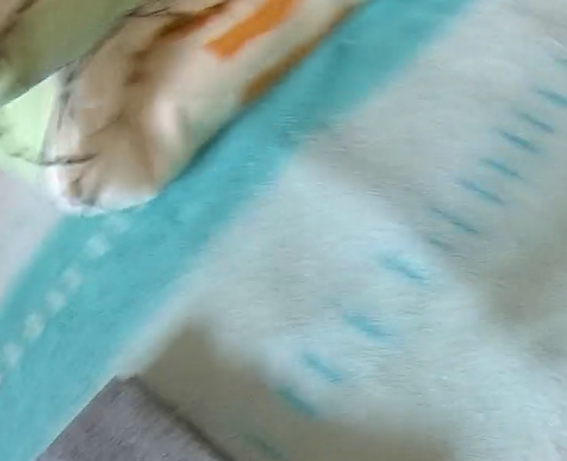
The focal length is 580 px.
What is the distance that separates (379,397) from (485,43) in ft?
0.708

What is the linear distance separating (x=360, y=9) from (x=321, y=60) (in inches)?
1.96

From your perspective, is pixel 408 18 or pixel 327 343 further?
pixel 408 18

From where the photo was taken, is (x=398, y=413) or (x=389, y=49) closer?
(x=398, y=413)

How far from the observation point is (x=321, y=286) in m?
0.255

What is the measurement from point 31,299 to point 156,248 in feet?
0.275

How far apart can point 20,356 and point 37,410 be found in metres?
0.035

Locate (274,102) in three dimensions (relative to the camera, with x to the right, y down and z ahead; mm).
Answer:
(-6, -71, 313)

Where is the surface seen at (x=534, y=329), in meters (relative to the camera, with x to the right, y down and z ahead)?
(0.105, 0.038, 0.223)

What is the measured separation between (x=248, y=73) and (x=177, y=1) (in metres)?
0.054

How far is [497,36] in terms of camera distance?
31.5 cm

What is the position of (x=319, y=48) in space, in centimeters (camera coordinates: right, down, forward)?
(1.9, -10.6, 32.4)

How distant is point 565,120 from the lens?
276 mm

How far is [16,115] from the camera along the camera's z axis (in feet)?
0.831

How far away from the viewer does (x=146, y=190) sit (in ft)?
0.952

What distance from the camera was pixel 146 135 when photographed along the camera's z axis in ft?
0.931

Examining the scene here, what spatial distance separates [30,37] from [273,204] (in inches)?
5.49

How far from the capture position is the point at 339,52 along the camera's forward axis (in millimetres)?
322

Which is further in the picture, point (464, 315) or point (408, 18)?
point (408, 18)

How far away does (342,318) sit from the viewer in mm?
245

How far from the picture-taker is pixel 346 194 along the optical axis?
27.5 centimetres
